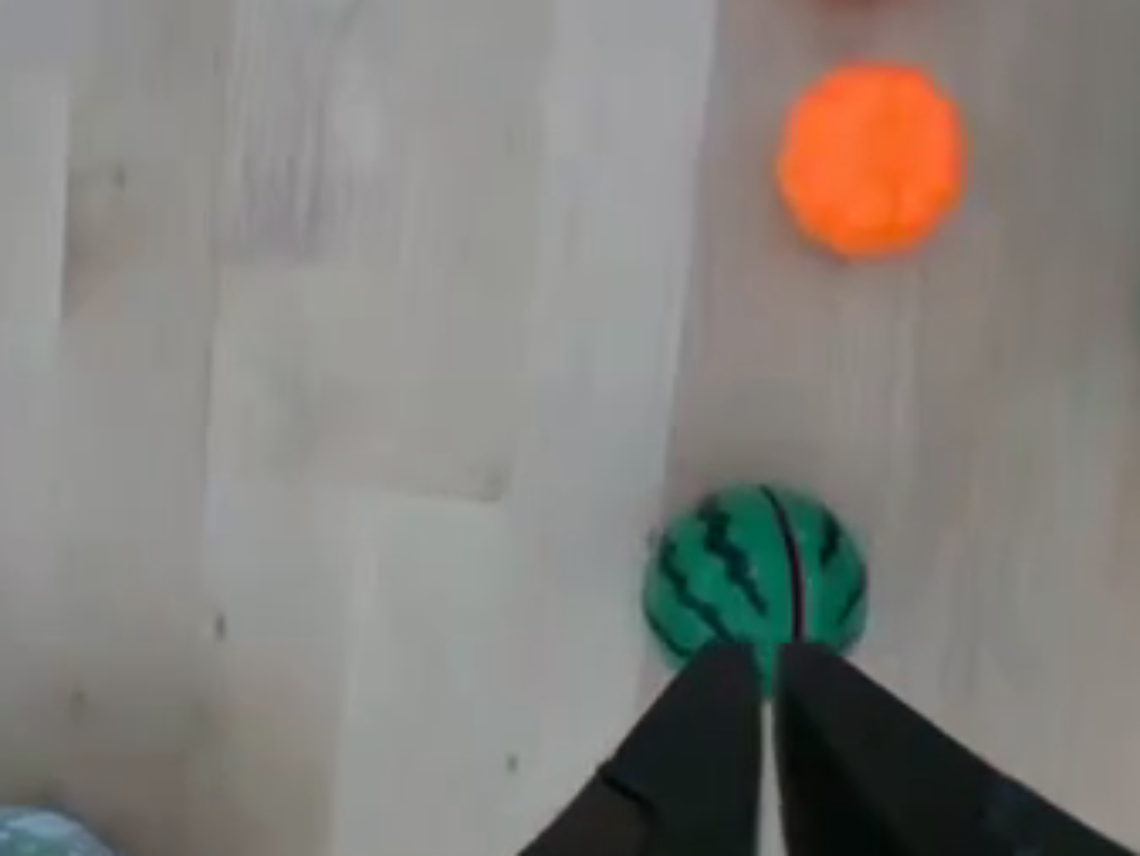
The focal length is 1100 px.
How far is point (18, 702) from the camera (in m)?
0.348
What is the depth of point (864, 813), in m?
0.072
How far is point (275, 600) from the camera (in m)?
0.344
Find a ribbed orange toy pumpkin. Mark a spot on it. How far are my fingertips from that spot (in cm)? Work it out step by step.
Where the fingertips would meet: at (773, 696), depth ≈ 11.0 cm
Ribbed orange toy pumpkin: at (871, 160), depth ≈ 28.9 cm
Ahead = object depth - fingertip depth = 28.9 - 11.0 = 17.9 cm
Right of the fingertips ≈ 4.3 cm
Down from the fingertips ≈ -11.0 cm
Total distance = sqrt(ahead^2 + right^2 + down^2) = sqrt(17.9^2 + 4.3^2 + (-11.0)^2) = 21.4 cm
